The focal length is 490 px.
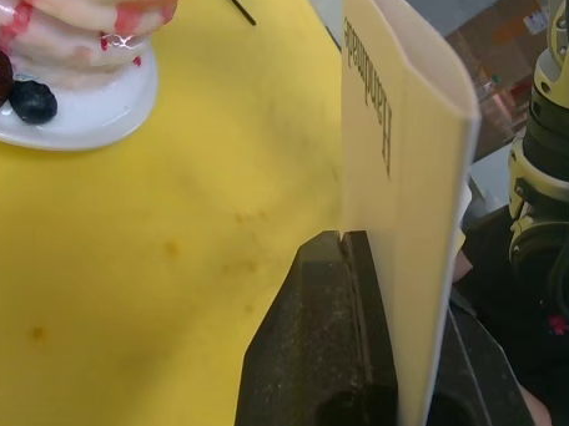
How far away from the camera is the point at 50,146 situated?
16.5 cm

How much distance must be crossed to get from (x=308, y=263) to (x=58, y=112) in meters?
0.13

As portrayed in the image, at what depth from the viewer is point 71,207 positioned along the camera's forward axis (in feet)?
0.57

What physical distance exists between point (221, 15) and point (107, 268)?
8.60 inches

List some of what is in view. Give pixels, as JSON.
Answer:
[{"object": "matchbox", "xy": [401, 181]}]

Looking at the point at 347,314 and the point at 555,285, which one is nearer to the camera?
the point at 347,314

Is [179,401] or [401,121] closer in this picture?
[401,121]

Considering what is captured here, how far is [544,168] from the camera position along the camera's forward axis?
0.24 meters

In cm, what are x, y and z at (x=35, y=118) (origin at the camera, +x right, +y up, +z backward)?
(-7.9, 3.0, -15.9)

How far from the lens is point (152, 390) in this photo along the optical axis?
0.16m

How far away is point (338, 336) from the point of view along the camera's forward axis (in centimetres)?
6.1

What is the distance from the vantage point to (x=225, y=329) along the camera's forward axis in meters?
0.20

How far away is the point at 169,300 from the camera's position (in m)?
0.18

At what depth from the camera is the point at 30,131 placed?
16.0 cm

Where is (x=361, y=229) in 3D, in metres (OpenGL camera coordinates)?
(0.013, -0.003, -0.083)

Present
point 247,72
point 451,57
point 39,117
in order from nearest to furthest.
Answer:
point 451,57, point 39,117, point 247,72

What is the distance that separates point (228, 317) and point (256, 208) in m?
0.07

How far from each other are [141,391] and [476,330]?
4.74 inches
